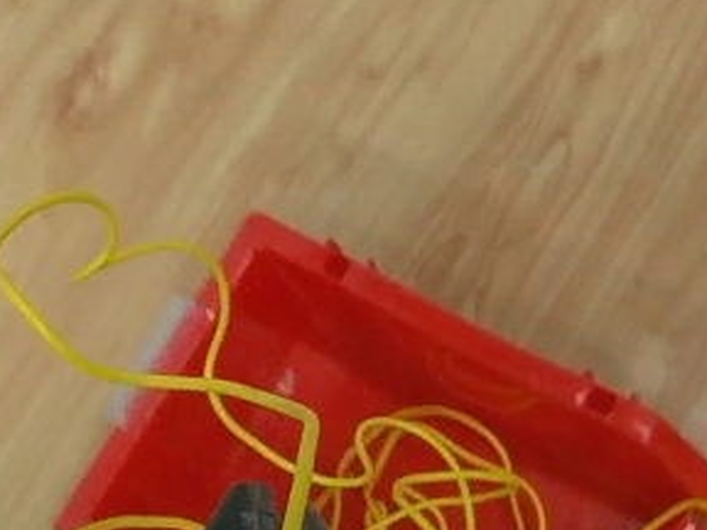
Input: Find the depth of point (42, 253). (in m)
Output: Around 0.437 meters
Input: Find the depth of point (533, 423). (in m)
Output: Around 0.329 meters
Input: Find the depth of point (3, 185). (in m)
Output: Around 0.452 meters
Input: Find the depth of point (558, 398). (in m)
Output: Around 0.302 meters
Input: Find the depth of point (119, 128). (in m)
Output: Around 0.449 meters
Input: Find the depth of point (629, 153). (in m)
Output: Around 0.403 meters
